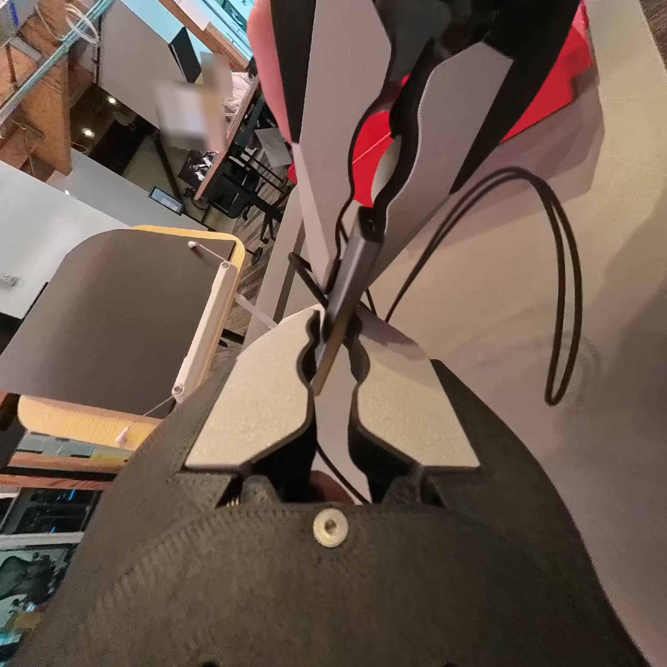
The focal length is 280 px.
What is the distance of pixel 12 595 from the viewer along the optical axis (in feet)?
12.883

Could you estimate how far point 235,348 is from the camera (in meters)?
2.903

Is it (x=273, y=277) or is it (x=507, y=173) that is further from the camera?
(x=273, y=277)

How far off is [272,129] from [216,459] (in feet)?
12.853

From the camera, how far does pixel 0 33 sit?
2.457m

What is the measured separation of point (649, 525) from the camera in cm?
15.8

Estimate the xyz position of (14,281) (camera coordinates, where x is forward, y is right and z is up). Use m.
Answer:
(3.276, -3.732, 0.604)

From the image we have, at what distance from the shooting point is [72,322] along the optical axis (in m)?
0.424

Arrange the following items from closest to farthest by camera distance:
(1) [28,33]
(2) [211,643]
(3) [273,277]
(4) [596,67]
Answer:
1. (2) [211,643]
2. (4) [596,67]
3. (3) [273,277]
4. (1) [28,33]

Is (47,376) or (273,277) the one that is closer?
(47,376)

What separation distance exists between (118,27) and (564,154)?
743.5cm

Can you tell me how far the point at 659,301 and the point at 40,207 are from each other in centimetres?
545.1

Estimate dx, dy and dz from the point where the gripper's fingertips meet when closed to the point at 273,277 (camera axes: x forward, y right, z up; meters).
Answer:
(0.619, -0.163, 0.142)

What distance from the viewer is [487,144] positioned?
10.3 cm

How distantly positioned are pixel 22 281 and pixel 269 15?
195.98 inches

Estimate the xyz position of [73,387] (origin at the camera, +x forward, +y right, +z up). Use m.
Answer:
(0.369, -0.343, -0.071)

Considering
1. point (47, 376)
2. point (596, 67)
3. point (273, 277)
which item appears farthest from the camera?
point (273, 277)

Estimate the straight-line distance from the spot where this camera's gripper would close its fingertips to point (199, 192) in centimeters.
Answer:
284.5

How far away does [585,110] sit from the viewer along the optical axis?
27.6cm

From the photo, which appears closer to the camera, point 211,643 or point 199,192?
point 211,643

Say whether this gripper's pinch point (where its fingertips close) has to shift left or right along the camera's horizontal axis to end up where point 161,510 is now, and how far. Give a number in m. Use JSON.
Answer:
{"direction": "left", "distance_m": 0.034}

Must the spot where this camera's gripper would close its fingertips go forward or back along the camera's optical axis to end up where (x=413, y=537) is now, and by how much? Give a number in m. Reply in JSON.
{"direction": "back", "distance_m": 0.095}

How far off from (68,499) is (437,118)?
7.055 metres

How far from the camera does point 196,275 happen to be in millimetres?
429

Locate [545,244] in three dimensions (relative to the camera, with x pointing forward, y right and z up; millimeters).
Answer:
(258, 195, 82)

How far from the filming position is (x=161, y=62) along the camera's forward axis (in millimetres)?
4910

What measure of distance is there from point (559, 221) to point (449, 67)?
0.782 ft
